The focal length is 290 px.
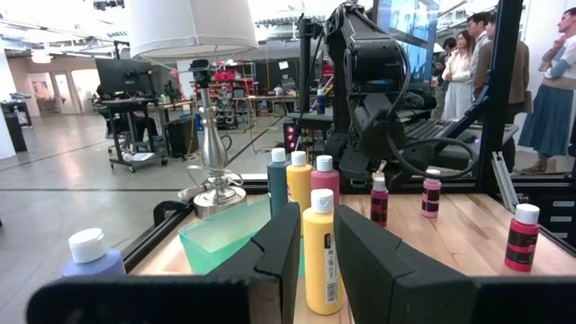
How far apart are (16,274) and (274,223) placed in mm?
2461

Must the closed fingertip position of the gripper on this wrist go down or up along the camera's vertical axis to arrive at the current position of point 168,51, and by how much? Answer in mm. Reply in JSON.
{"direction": "up", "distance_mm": 232}

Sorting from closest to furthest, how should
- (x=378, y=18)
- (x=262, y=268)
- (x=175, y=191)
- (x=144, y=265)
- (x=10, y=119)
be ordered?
1. (x=262, y=268)
2. (x=144, y=265)
3. (x=378, y=18)
4. (x=175, y=191)
5. (x=10, y=119)

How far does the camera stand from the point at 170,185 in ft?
9.81

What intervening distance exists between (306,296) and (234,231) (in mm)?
223

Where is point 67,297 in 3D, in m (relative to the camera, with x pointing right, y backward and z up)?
(-0.028, -0.036, -0.016)

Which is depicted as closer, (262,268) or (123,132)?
(262,268)

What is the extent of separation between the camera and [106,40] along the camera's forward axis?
4.97 metres

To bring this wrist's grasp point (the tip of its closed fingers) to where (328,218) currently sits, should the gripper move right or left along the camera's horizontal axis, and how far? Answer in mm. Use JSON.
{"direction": "right", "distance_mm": 34}

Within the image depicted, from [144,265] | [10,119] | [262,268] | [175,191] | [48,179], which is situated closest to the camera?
[262,268]

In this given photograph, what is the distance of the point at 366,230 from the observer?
0.265 feet

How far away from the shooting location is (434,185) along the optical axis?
0.60 m

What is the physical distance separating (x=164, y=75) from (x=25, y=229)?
2.44m

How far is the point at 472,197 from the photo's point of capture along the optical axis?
697 millimetres

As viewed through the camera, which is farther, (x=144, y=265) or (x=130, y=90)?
(x=130, y=90)

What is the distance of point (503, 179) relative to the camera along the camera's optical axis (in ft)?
2.17

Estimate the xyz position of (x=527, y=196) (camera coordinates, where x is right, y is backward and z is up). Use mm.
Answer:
(584, -709, -78)

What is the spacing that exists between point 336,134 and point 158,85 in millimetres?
3698

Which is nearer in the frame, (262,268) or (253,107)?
(262,268)

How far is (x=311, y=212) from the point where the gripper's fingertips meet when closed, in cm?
25.0

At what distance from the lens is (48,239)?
6.970 feet

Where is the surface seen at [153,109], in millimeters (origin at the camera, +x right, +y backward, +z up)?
(-1820, -3849, 736)

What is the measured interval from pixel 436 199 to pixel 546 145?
112.81 inches

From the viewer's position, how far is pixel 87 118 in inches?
225.60

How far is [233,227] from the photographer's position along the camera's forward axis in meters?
0.56

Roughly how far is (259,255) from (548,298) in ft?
0.16

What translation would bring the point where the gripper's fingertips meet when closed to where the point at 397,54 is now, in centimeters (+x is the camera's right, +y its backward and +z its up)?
(12.5, -25.7, 15.9)
